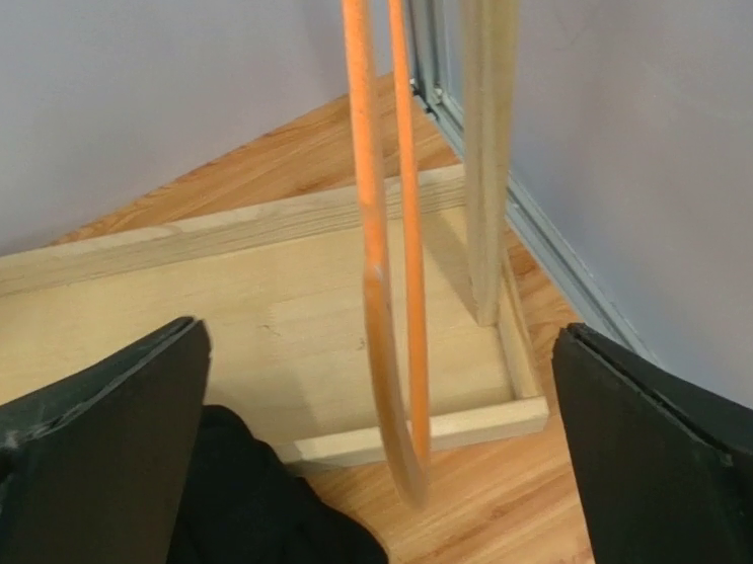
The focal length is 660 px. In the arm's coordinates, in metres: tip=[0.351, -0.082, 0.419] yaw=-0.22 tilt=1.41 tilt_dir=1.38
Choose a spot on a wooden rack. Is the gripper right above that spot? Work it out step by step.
Wooden rack: at (486, 111)
Going straight down, the gripper lands at: (458, 545)
Offset right in the image ≈ 0.036 m
Offset up in the image ≈ 0.163 m
Image right, in the arm's axes = (cos(yaw), sin(yaw)) = (cos(-0.22), sin(-0.22)) = (0.976, -0.218)
Image up, in the arm's axes = (-sin(yaw), cos(yaw)) = (0.218, 0.976)
Move = offset right × image right + offset up × image up = 0.036 × (0.976, -0.218) + 0.163 × (0.218, 0.976) = (0.071, 0.151) m
Target = tip + move = (0.351, -0.082) + (0.071, 0.151) = (0.422, 0.069) m
Distance to move = √(0.071² + 0.151²) = 0.167 m
Lined up (within 0.02 m)? 0.167 ≥ 0.02, so no
